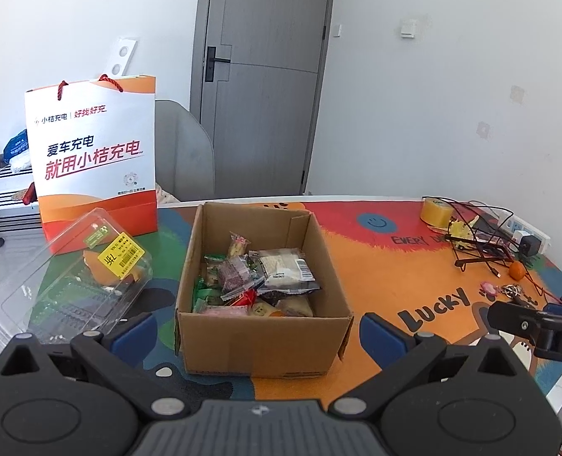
pixel (166,54) distance from viewpoint - 157.6 cm
the orange-and-white paper bag at pixel (96,158) distance from viewpoint - 39.0 cm
pixel (367,23) distance from viewpoint - 141.7 cm
